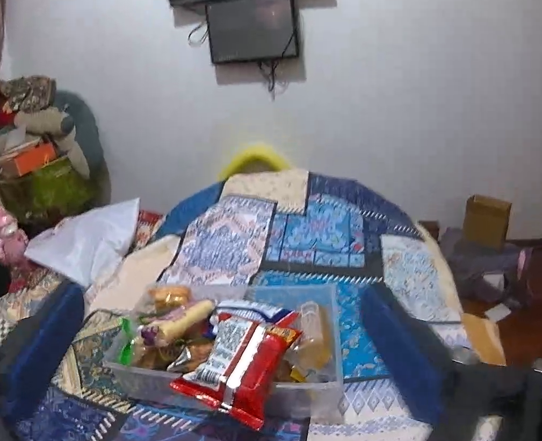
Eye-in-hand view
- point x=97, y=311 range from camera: 49 cm
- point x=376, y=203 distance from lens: 79 cm
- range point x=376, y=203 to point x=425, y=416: 75 cm
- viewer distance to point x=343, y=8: 118 cm
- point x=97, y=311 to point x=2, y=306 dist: 44 cm
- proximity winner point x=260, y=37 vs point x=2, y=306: Point x=2, y=306
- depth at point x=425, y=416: 7 cm
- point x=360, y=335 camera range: 43 cm
